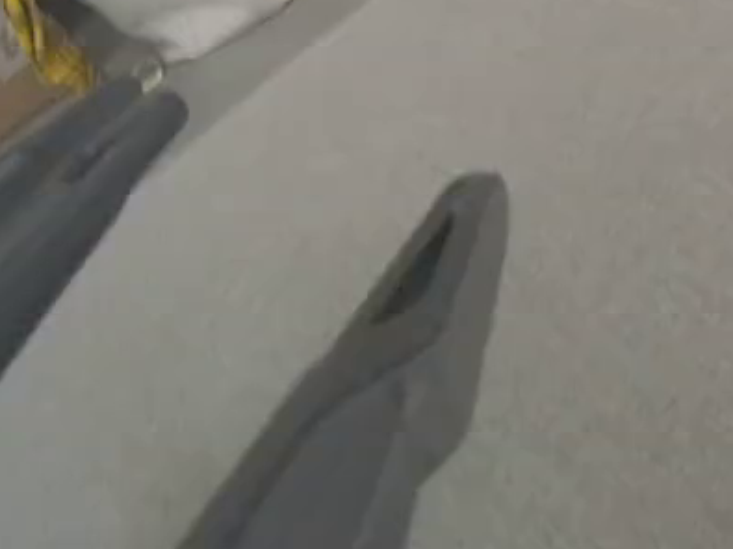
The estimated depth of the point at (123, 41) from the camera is 172.0 cm.
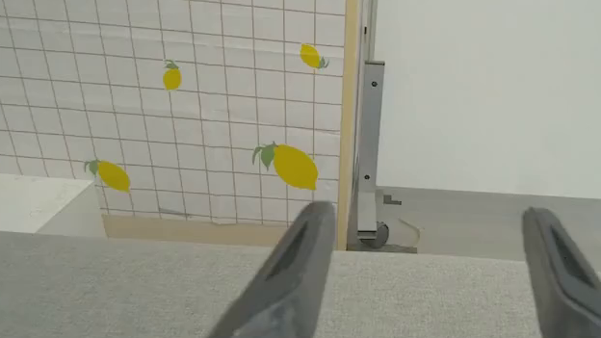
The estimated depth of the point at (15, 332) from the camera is 33.6 cm.
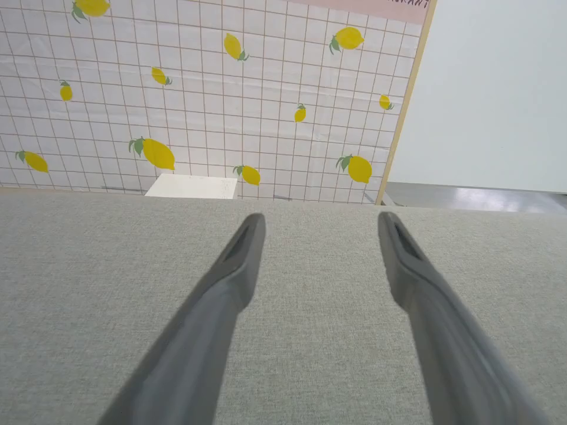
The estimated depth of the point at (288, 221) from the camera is 34.7 cm.
